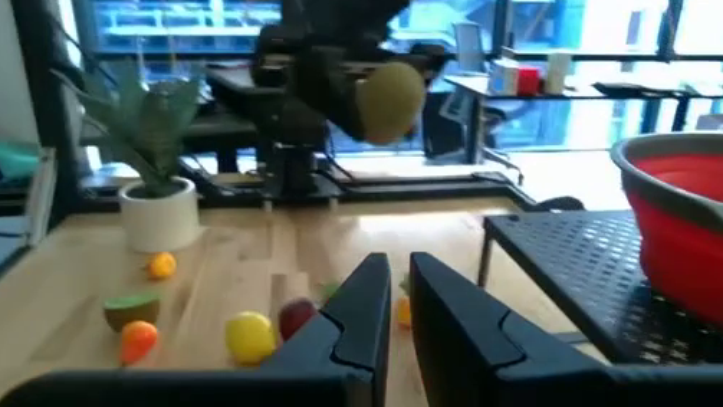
I'd like to know the distance between point (342,187) and point (99,357). Answer in m.
0.46 metres
Taking 1 metre as the threshold, is point (342,187) beyond it from the camera?
no
Point (717,28) from point (640,46), distance? Answer in m.
0.64 metres
How far away from the viewer does point (510,120) sit? Answer in m.
3.42 metres
Looking at this photo, what's the depth of point (99,357)? Answer in m.
0.42 metres
What is the Euclidean distance between point (510,120) and point (624,7)? Answer in m.
1.22 metres
Give me the depth of point (624,7). Answer in m.
3.42 metres
Estimate depth: point (416,32). Answer in m.
3.38 metres
